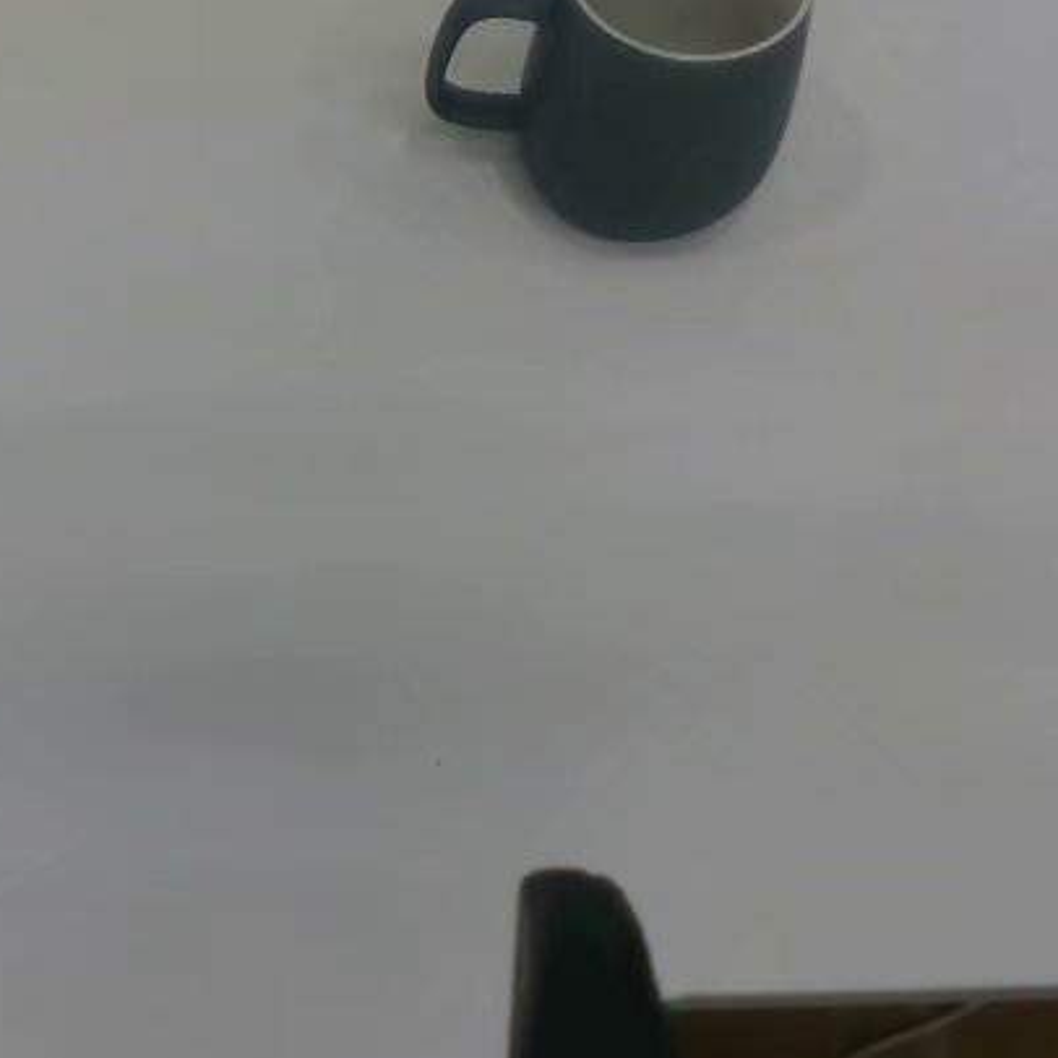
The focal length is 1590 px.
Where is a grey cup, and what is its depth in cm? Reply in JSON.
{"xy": [647, 92], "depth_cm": 51.4}
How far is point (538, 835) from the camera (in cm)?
48.5
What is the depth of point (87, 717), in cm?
50.0
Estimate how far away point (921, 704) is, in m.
0.507
